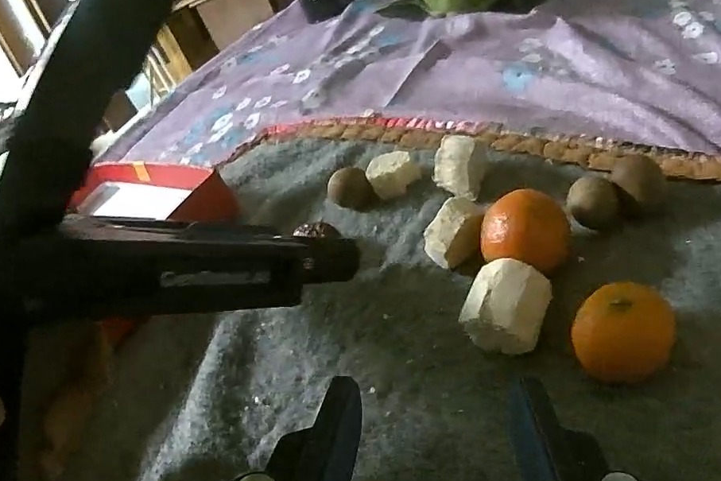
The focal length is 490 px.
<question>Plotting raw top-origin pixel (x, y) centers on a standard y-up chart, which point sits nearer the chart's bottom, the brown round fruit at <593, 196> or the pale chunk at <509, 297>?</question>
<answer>The brown round fruit.</answer>
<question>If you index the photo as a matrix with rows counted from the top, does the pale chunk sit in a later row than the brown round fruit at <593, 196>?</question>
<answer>Yes.</answer>
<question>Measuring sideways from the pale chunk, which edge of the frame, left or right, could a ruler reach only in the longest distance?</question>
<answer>Left.</answer>
